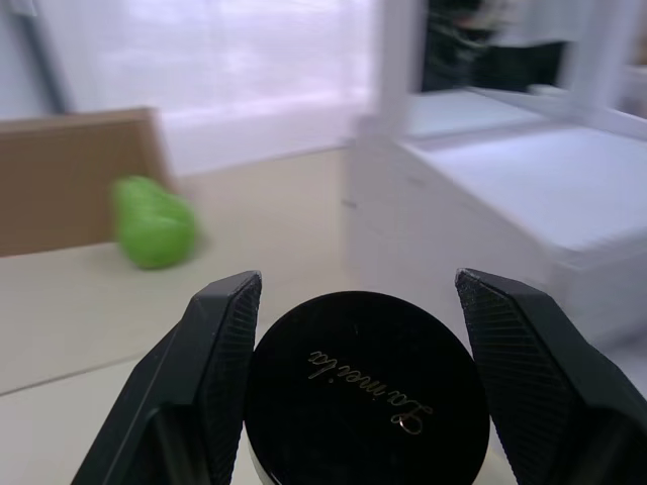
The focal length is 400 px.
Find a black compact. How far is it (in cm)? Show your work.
Location: (366, 388)
Edge pixels: (248, 388), (482, 388)
Span in the image = 482 - 248 = 234 px
Actual span ≈ 4.6 cm
Depth = focal length · actual span / span in the image = 400 · 4.6 / 234 = 7.9 cm
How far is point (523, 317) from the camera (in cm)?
6.8
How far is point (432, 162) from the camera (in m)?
0.208
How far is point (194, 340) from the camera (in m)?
0.064
